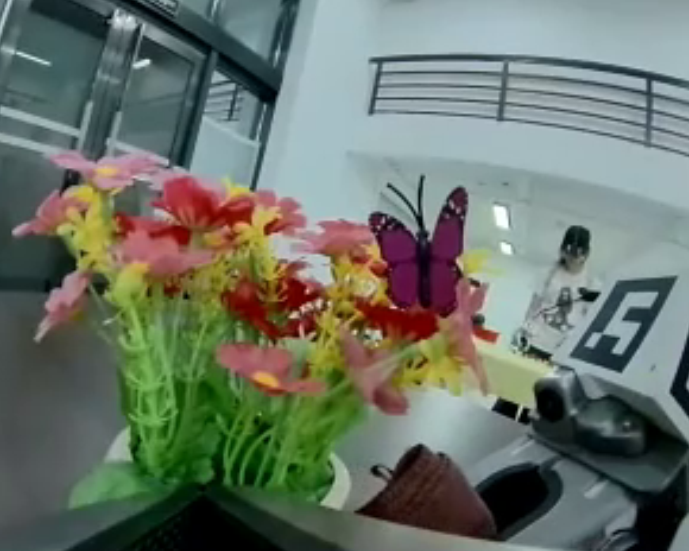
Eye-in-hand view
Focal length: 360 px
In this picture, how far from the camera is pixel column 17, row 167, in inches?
Maybe 63.5 inches.
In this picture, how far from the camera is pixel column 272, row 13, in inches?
Maybe 133.5 inches.
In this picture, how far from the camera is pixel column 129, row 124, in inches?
Maybe 89.9 inches.
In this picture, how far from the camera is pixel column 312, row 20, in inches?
Maybe 137.4 inches.
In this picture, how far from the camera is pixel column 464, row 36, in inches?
Maybe 166.1 inches.
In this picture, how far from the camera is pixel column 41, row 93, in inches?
Maybe 65.1 inches.
